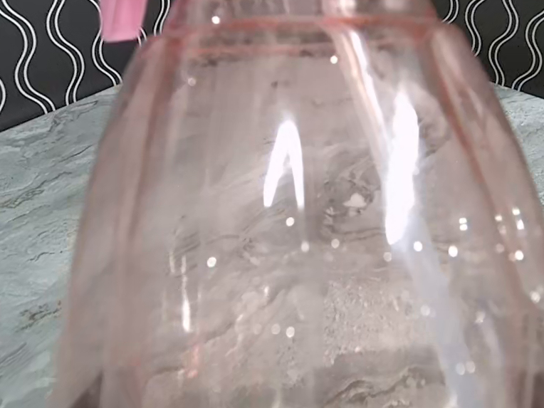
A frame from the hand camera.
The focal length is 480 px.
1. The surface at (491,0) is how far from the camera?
55.5 cm.
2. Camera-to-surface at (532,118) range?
48.8 cm.
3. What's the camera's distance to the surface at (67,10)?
49.1 cm.
